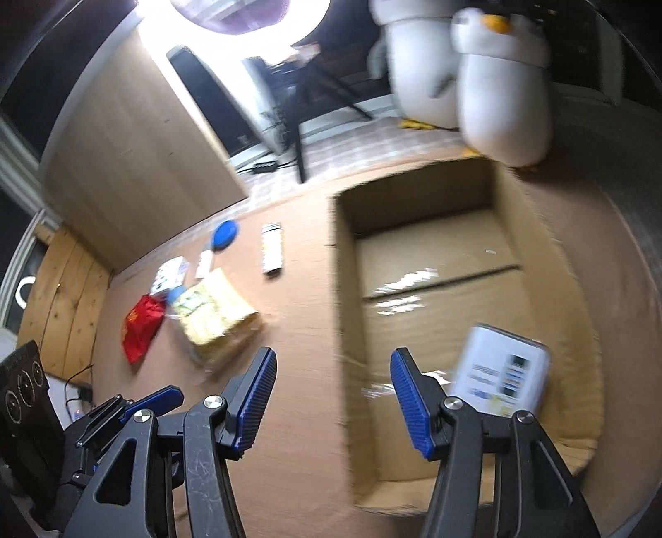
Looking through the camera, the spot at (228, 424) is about 6.7cm away.
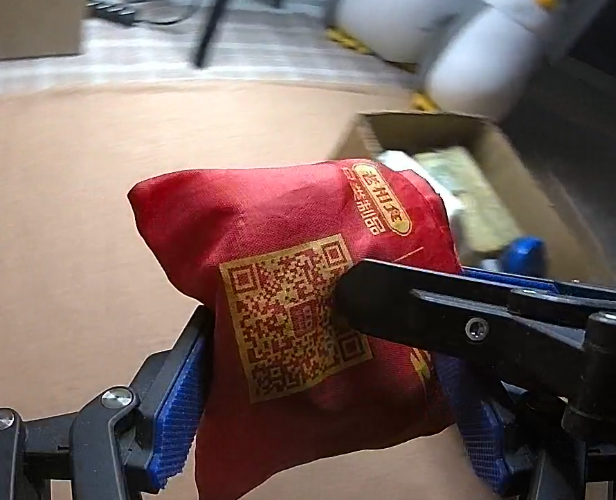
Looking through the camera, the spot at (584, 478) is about 5.4cm away.
